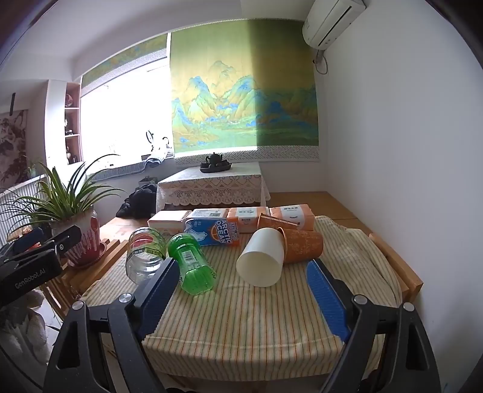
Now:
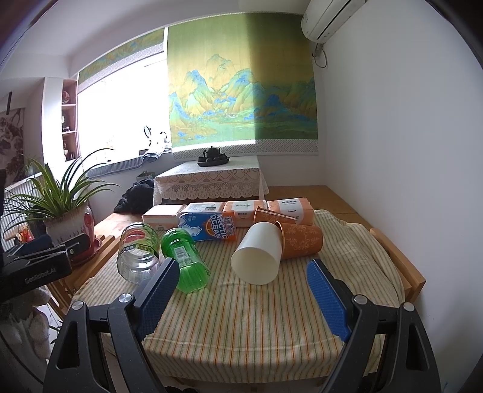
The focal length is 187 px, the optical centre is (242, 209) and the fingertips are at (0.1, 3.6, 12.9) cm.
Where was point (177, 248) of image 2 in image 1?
[184, 252]
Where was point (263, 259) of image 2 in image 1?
[267, 262]
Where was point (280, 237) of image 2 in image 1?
[283, 242]
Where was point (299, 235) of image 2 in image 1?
[300, 240]
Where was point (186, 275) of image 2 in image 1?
[192, 277]
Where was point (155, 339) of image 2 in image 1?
[163, 338]
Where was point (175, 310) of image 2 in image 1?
[182, 311]
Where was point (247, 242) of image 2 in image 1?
[251, 247]
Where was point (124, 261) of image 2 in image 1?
[132, 264]
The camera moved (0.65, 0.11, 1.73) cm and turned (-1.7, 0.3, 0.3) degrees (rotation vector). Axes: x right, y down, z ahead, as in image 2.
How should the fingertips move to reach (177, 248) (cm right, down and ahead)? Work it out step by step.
In image 1: (184, 252)
Lens distortion: small
With the camera's turn undone = (184, 252) rotated by (1.7, -0.3, -0.3) degrees = (184, 247)
Shift in x = 184 − 177 = 7 px, too small to triangulate
Depth ≈ 29.0 cm
Right of the camera ≈ -10.8 cm
Down from the camera ≈ 6.4 cm
From the fingertips = (right, down, depth) − fingertips = (-10.8, 6.4, 29.0) − (0.1, 3.6, 12.9) = (-10.9, 2.8, 16.1) cm
Between the fingers? no
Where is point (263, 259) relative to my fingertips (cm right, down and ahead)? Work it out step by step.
In image 1: (267, 262)
Lens distortion: small
With the camera's turn undone = (267, 262) rotated by (1.7, -0.3, -0.3) degrees = (266, 256)
Shift in x = 266 − 263 = 3 px, too small to triangulate
Depth ≈ 26.0 cm
Right of the camera ≈ 3.0 cm
Down from the camera ≈ 7.2 cm
From the fingertips = (right, down, depth) − fingertips = (3.0, 7.2, 26.0) − (0.1, 3.6, 12.9) = (2.9, 3.6, 13.1) cm
Between the fingers? no
